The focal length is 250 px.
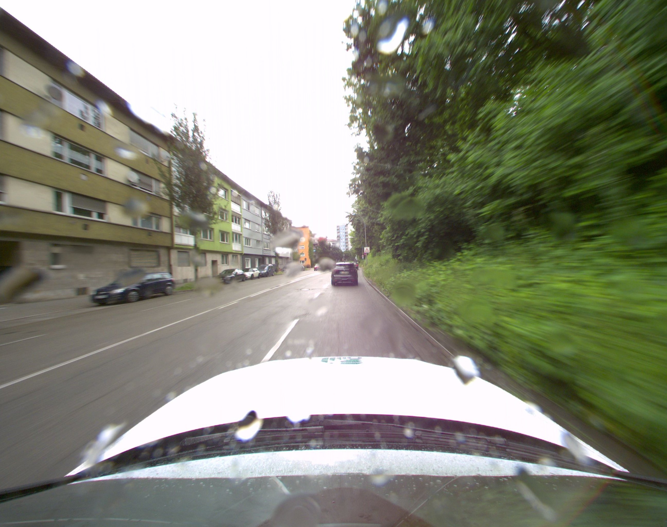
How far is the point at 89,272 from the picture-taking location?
1522cm

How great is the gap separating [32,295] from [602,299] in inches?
808

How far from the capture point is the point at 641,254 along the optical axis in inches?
161

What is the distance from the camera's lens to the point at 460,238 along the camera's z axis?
10171 millimetres

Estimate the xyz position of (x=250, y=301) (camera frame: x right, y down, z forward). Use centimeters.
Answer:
(-354, 158, 1006)

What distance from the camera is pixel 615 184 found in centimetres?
466

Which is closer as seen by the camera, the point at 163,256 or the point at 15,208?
the point at 15,208

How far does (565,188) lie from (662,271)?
1.95 m

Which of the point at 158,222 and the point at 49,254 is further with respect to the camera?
the point at 158,222

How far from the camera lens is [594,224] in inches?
176

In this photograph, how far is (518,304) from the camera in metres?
3.43

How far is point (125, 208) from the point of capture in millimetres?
17546

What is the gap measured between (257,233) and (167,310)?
121 ft

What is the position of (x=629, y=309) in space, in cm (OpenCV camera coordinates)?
(264, 42, 226)

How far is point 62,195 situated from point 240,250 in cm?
2310

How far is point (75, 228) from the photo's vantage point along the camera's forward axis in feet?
46.7

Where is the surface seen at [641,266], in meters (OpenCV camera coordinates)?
(4.48, 0.07, 3.68)

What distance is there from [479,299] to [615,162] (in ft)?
10.5

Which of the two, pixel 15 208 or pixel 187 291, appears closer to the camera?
pixel 15 208

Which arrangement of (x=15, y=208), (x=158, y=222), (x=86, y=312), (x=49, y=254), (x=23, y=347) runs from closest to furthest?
1. (x=23, y=347)
2. (x=86, y=312)
3. (x=15, y=208)
4. (x=49, y=254)
5. (x=158, y=222)

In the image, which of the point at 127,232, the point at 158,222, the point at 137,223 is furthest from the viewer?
the point at 158,222

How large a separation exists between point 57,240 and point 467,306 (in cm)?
1989

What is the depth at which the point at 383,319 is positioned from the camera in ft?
21.5
